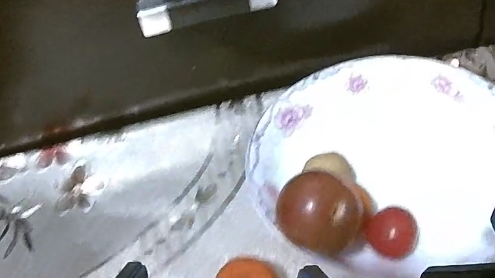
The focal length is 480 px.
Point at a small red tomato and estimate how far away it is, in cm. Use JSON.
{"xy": [392, 232], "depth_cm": 23.1}
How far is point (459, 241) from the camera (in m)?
0.242
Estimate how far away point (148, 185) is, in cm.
32.8
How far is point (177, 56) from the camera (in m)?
0.335
